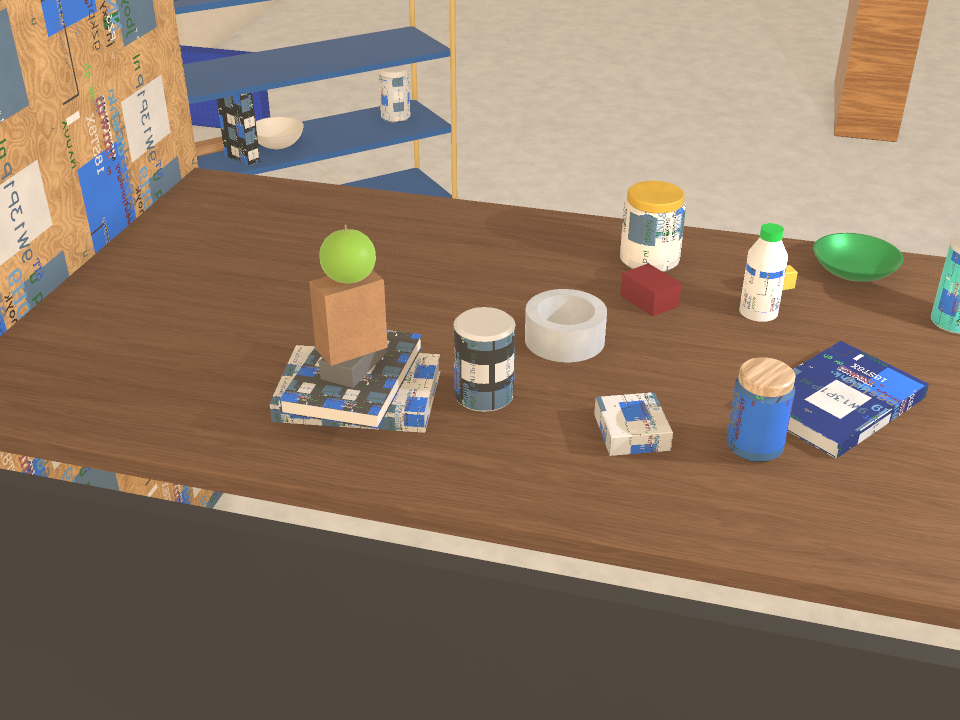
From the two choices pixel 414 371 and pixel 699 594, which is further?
pixel 699 594

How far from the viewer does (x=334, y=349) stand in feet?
4.274

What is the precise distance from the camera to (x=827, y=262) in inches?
65.54

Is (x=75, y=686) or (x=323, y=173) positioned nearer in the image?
(x=75, y=686)

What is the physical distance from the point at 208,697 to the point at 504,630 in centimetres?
37.1

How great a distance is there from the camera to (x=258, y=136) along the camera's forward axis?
104.82 inches

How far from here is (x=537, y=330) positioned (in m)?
1.448

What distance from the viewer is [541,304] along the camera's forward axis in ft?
4.896

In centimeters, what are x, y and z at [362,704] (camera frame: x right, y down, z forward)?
(-11.7, 34.3, 111.1)

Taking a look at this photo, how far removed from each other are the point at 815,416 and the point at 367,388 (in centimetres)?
53.3

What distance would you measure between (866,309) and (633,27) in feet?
11.594

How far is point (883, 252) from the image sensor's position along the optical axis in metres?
1.666

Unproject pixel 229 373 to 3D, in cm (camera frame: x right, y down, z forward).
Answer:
(-32.2, 1.7, 143.2)

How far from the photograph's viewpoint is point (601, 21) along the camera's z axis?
16.049 feet

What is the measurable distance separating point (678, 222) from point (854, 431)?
44.7cm

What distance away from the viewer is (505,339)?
1312 millimetres

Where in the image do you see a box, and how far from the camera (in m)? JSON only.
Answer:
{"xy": [633, 424], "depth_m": 1.298}

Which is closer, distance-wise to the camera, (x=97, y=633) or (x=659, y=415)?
(x=97, y=633)

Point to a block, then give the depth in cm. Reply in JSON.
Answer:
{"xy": [650, 289], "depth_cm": 153.6}
